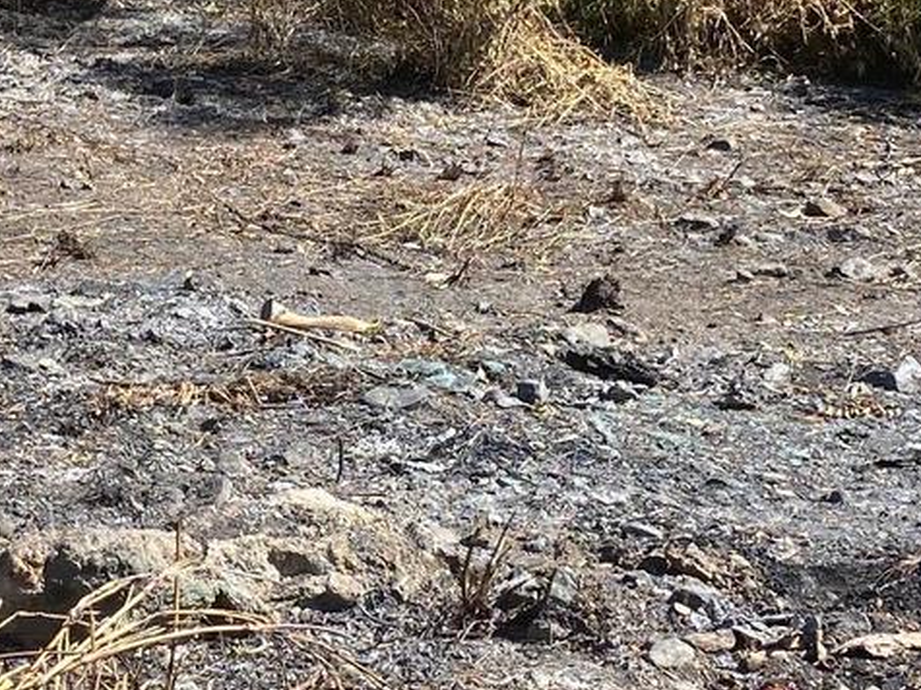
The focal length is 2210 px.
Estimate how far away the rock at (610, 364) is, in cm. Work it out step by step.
Endpoints: (559, 355), (662, 372)
Actual size: about 20.7 cm
Size in pixels = sqrt((662 - 559)^2 + (372 - 355)^2) = 104 px
Depth = focal length * actual size / size in pixels = 2210 * 20.7 / 104 = 439.9 cm
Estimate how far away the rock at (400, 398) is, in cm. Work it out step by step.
Endpoints: (361, 399), (431, 397)
Actual size: about 13.0 cm
Size in pixels = sqrt((431 - 361)^2 + (399 - 397)^2) = 70 px
Depth = focal length * actual size / size in pixels = 2210 * 13.0 / 70 = 410.4 cm
